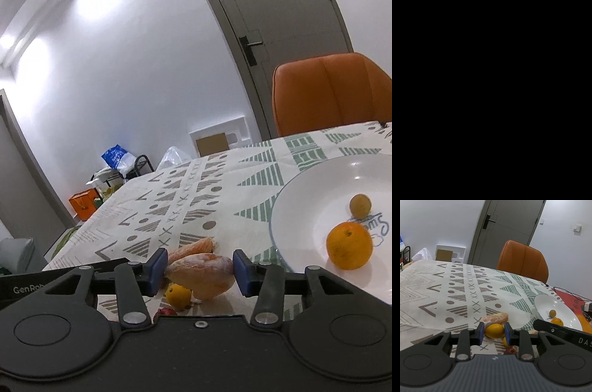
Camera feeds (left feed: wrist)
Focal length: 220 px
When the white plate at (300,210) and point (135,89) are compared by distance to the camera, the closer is the white plate at (300,210).
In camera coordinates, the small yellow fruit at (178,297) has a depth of nineteen centimetres.
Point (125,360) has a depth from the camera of four centimetres.
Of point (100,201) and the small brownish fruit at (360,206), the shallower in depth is the small brownish fruit at (360,206).
